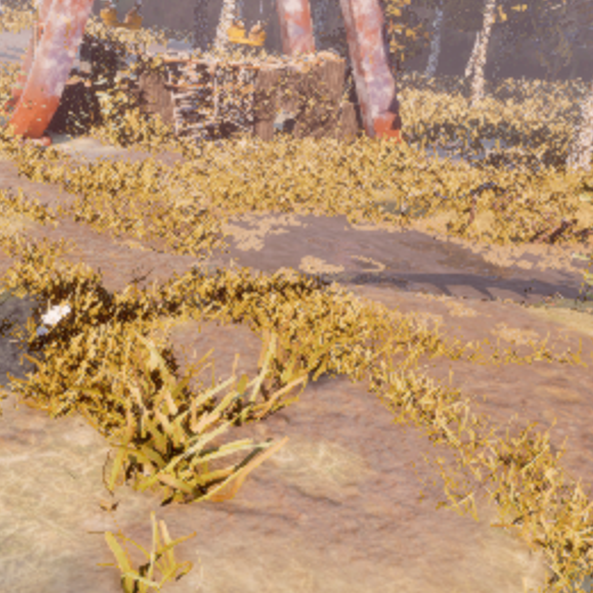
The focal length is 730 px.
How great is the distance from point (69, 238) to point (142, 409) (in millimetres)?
8552

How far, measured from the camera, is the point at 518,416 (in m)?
9.13

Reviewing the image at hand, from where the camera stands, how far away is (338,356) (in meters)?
10.2

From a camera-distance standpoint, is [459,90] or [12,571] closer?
[12,571]

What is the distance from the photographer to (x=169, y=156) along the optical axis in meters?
26.5

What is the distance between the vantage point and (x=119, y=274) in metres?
12.3

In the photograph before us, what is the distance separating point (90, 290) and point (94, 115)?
20752 mm

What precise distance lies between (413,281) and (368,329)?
5.54 meters

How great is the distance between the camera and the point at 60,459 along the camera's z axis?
6.77 metres

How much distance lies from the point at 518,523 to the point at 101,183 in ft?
45.6

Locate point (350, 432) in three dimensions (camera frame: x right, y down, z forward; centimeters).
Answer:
(56, 154, 814)

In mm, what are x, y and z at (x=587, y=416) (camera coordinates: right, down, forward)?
(3536, 1525, 9400)

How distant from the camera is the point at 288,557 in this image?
592 cm

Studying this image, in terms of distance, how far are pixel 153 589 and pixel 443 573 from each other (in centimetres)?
242

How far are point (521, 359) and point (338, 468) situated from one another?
4530 mm

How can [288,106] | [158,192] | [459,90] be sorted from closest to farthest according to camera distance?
[158,192], [288,106], [459,90]

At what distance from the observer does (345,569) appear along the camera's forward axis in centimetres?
591

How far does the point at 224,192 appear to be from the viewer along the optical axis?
2225 cm

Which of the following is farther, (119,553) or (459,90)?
(459,90)

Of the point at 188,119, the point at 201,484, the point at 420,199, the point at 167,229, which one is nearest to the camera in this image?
the point at 201,484

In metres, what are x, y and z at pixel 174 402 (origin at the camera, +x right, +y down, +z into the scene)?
(-1.19, 1.04, 6.87)

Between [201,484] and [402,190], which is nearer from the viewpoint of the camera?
[201,484]

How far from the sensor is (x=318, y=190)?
23.5 meters
